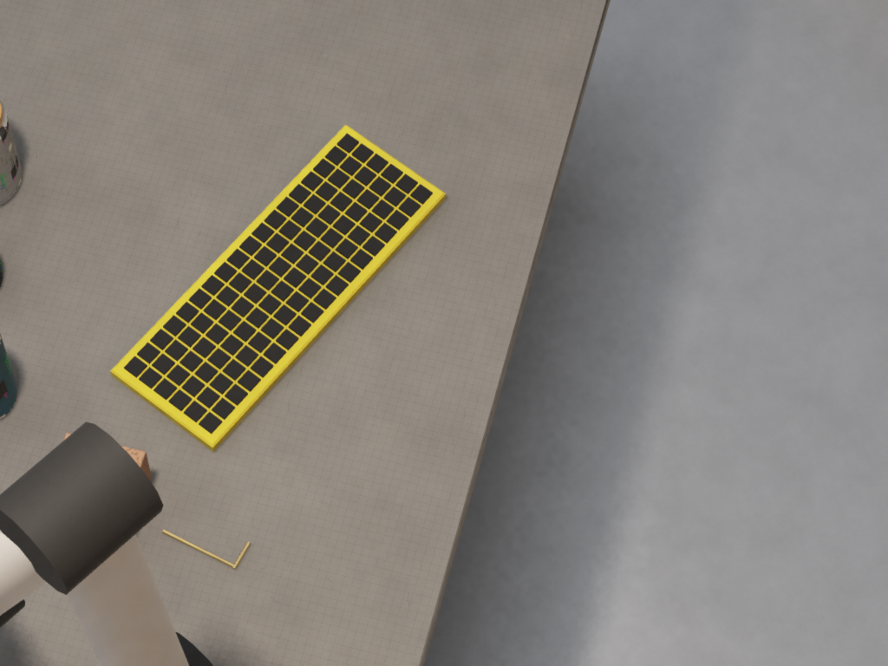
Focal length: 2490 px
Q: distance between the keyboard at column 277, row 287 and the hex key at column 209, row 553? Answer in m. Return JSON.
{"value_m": 0.28}
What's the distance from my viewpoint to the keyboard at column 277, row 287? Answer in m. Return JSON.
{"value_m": 2.44}
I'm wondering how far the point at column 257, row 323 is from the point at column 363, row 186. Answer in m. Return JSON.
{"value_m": 0.18}
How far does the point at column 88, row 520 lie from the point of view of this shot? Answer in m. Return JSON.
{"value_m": 1.79}
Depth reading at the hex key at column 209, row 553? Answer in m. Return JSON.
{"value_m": 2.32}
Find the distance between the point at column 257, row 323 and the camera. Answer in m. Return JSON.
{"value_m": 2.42}
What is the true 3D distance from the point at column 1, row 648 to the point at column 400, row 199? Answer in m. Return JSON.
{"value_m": 0.59}
